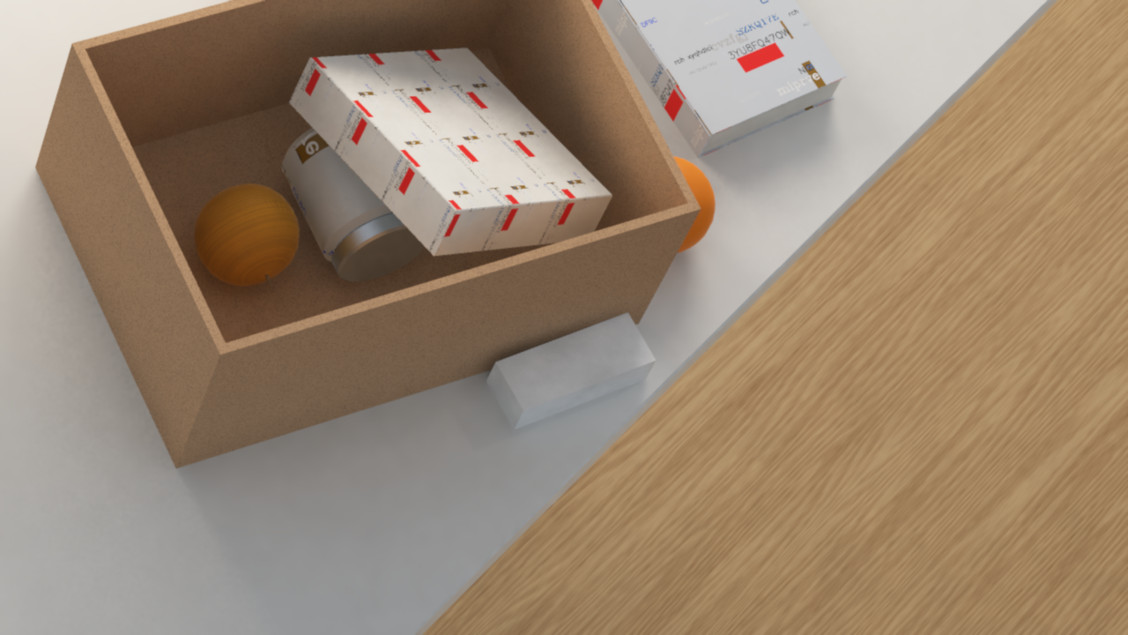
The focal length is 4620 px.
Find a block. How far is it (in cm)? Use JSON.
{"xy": [570, 370], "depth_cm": 336.2}
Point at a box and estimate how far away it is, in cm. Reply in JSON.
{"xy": [449, 150], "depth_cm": 328.8}
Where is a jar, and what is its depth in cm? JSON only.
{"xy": [345, 212], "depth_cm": 332.8}
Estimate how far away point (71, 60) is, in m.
3.235
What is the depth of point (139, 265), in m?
3.227
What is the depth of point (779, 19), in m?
3.559
